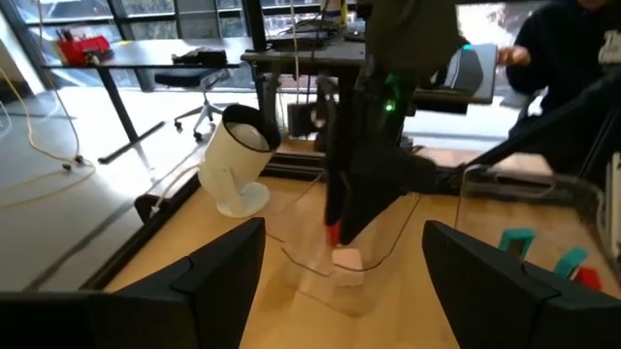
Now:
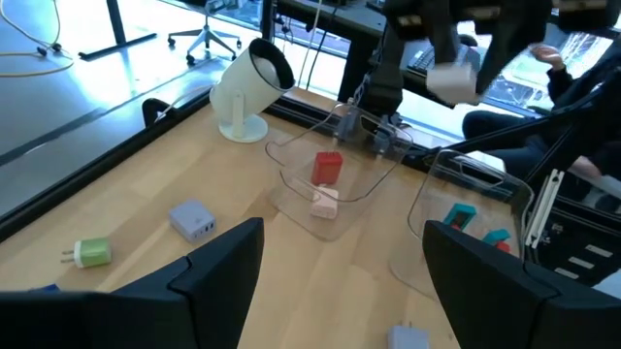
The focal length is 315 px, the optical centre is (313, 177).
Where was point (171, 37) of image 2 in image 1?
[177, 120]
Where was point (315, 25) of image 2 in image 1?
[298, 73]
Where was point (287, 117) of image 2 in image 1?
[289, 175]
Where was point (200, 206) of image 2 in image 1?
hidden
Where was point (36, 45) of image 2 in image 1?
[61, 162]
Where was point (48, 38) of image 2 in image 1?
[70, 153]
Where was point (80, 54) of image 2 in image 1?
[99, 160]
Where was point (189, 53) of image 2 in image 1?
[196, 131]
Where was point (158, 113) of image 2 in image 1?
[152, 208]
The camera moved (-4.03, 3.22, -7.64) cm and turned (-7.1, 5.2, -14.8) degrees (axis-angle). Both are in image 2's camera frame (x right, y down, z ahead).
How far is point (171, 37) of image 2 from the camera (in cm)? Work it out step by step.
Same point in image 1: (177, 120)
Lens distortion: small
Without the rotation = (177, 120) rotated by (7.1, -5.2, 14.8) degrees = (162, 35)
Disparity in x = 162 - 171 = -9 px, too small to triangulate
Depth by eye ~ 286.5 cm
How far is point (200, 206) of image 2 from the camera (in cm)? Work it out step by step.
Same point in image 1: hidden, so can't triangulate
Depth by eye ~ 47.3 cm
